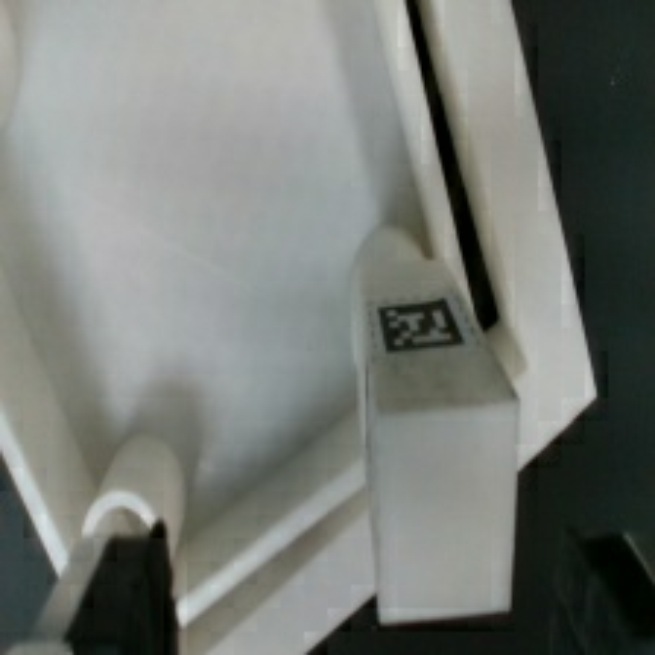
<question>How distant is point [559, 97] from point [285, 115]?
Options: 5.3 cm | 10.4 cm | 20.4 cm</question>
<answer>10.4 cm</answer>
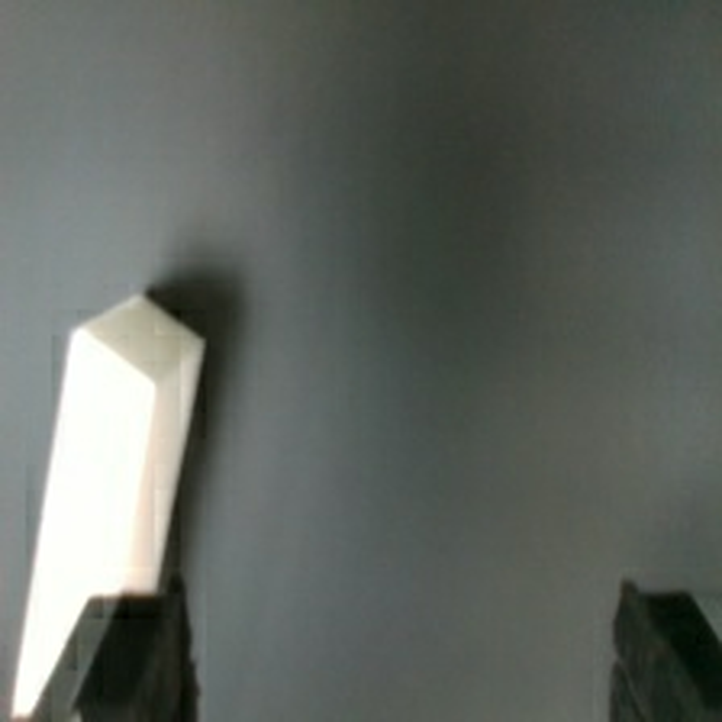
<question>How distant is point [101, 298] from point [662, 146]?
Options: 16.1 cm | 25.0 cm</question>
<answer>16.1 cm</answer>
